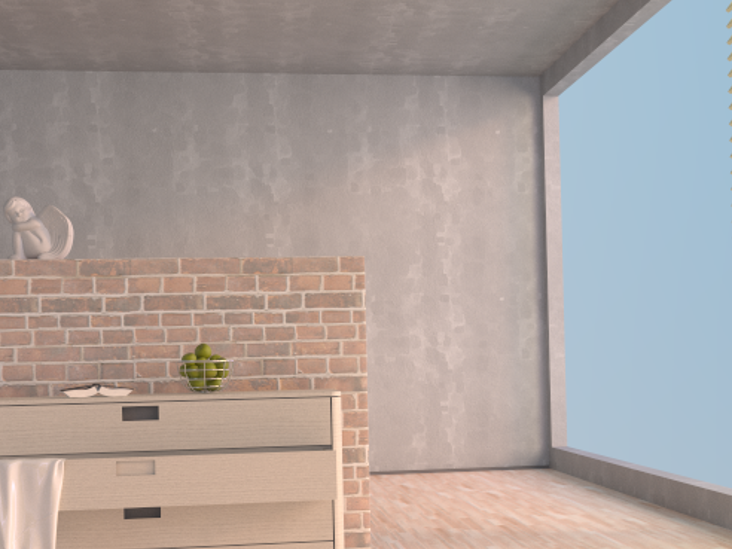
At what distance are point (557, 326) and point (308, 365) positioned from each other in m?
3.96

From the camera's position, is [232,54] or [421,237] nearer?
[232,54]

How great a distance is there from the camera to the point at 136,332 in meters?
4.40

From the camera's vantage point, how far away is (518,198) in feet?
27.2

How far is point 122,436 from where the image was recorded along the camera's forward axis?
3.92m

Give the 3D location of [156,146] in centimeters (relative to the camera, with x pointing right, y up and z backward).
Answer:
(-125, 77, -810)

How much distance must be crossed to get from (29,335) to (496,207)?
14.4 ft

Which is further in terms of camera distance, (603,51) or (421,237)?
(421,237)

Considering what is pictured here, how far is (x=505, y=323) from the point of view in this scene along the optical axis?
8221mm

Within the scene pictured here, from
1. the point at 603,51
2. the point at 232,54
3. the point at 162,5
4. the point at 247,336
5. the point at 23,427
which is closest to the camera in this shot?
the point at 23,427

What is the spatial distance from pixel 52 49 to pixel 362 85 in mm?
1846

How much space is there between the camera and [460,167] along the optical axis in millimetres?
8257

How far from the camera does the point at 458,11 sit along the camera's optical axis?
6.76 meters

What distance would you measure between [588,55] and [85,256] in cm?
318

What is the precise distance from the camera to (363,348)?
446 centimetres

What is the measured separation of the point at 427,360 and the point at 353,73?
1828mm

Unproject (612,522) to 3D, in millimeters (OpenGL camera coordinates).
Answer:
(1027, -1037, -5416)

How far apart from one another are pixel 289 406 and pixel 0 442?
2.73 ft

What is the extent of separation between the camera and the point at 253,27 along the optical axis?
7073mm

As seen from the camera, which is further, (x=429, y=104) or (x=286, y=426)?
(x=429, y=104)

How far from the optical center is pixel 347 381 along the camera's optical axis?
14.6 ft

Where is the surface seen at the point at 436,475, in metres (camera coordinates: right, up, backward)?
(0.43, -1.21, -7.91)

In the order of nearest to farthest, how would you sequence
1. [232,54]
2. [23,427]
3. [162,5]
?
[23,427] < [162,5] < [232,54]
